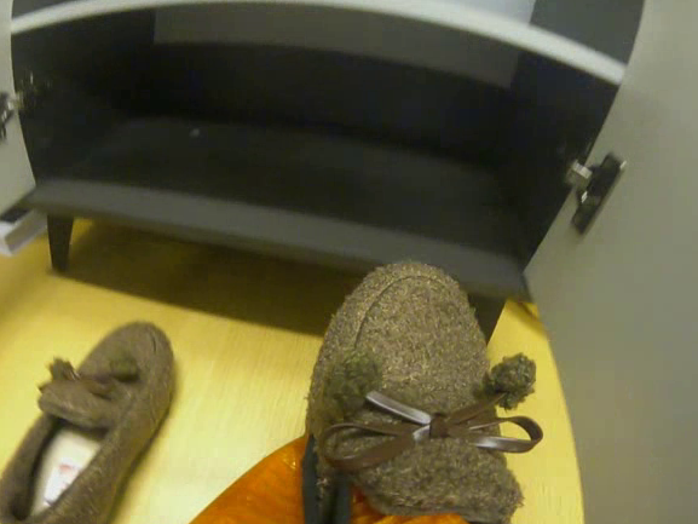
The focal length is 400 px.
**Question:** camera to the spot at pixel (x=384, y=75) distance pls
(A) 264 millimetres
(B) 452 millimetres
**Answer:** B

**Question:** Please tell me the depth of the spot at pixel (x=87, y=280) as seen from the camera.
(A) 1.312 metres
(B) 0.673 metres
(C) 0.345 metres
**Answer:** C

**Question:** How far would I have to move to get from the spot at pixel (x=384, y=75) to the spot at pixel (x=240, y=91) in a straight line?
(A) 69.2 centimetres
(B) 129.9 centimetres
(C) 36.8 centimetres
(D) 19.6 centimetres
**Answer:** D

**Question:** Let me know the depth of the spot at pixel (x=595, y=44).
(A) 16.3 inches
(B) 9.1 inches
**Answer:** B

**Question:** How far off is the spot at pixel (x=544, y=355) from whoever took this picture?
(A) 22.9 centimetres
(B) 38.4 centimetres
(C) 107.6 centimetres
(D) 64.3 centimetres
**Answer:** B

